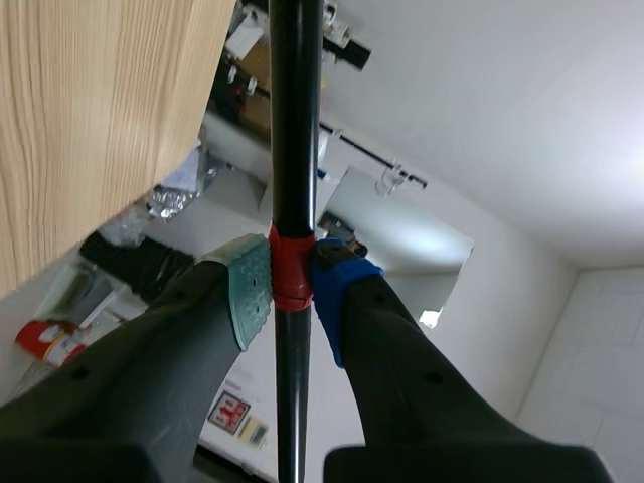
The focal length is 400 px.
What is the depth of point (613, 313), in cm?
211.7
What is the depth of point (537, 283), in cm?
249.9
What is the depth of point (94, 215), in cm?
33.6
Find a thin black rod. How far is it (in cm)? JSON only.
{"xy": [292, 324], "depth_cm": 12.6}
